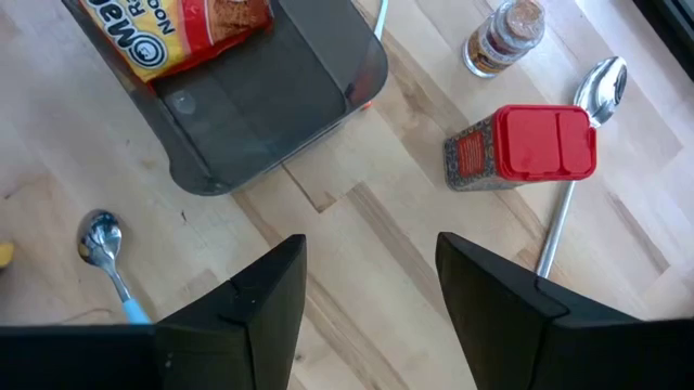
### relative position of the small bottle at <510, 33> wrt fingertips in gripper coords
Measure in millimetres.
I'd say 107 millimetres to the right, 75 millimetres up and 181 millimetres forward.

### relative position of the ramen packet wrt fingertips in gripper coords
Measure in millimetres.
I'd say 127 millimetres to the left, 73 millimetres up and 154 millimetres forward.

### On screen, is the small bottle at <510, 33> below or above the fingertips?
The small bottle at <510, 33> appears above the fingertips in the picture.

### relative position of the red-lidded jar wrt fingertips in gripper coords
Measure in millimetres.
I'd say 101 millimetres to the right, 8 millimetres up and 115 millimetres forward.

